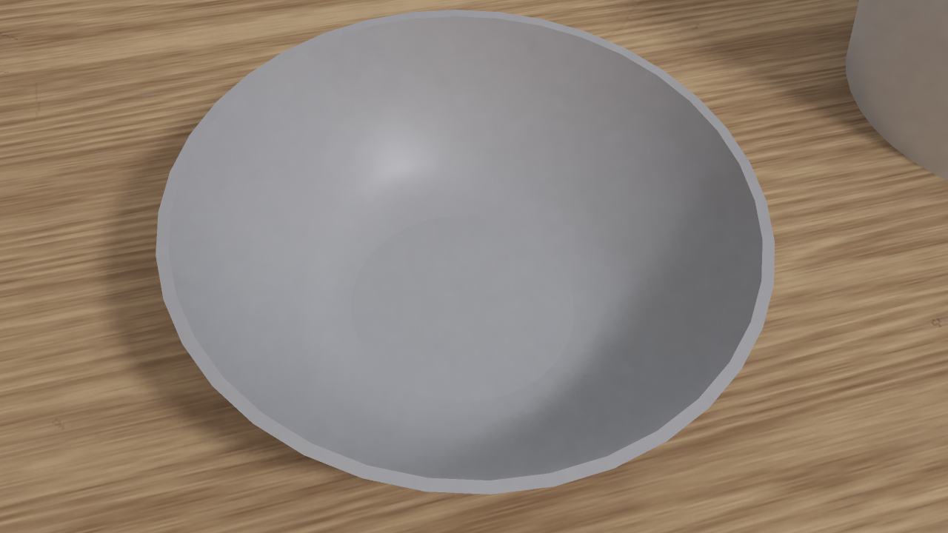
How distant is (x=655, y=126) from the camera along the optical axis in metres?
0.275

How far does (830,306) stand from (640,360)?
0.070 meters

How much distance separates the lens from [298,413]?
0.227 m

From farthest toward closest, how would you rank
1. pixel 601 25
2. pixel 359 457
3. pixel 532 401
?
pixel 601 25 → pixel 532 401 → pixel 359 457

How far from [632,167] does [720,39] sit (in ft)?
0.331

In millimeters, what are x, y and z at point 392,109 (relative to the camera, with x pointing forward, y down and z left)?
(290, -48, 25)

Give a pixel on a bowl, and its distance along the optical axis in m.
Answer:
(465, 252), 0.284 m

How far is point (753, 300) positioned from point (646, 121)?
72mm

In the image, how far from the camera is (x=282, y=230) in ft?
0.889

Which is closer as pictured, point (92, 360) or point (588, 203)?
point (92, 360)

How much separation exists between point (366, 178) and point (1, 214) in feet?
0.365

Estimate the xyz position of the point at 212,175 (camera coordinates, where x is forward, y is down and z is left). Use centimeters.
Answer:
(25.3, -2.4, 6.9)

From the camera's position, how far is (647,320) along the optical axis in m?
0.261

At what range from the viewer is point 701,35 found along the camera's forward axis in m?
0.354

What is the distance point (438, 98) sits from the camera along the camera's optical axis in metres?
0.292

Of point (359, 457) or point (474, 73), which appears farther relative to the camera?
point (474, 73)

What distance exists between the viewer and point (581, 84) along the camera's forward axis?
0.284m

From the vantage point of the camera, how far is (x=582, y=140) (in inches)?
11.36
